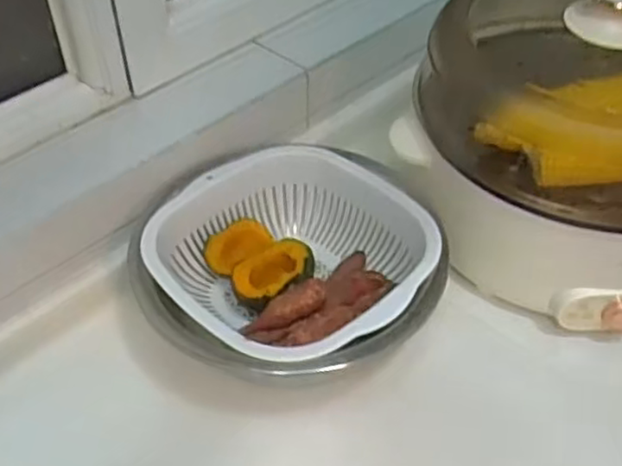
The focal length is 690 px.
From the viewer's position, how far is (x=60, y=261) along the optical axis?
2.200 feet

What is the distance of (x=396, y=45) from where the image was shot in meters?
0.90

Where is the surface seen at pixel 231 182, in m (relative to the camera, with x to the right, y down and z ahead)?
(-0.084, -0.053, 0.721)

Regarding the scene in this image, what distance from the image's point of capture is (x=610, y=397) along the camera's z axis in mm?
687

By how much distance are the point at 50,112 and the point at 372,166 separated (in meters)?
0.33

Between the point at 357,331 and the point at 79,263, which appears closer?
the point at 357,331

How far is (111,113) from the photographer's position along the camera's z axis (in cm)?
73.9

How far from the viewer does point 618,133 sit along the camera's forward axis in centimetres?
64.2

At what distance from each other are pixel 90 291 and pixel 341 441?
0.29m

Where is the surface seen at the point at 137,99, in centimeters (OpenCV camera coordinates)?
(-18.9, -14.6, 75.4)

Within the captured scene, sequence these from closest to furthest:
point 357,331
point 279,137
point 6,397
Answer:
1. point 357,331
2. point 6,397
3. point 279,137

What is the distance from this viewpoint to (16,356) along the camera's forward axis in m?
0.66

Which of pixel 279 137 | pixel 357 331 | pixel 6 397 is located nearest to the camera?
pixel 357 331

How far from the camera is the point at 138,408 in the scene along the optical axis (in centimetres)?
68.1

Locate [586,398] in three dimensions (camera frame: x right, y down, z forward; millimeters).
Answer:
(270, 163, 685)

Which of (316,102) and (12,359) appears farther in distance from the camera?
(316,102)

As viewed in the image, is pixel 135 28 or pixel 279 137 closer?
pixel 135 28

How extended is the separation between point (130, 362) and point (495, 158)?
413 mm

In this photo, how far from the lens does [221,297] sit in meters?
0.71

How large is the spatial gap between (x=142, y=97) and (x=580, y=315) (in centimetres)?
50.6

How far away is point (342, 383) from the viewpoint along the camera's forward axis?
0.67m

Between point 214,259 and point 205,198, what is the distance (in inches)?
2.61

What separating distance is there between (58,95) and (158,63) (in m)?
0.11
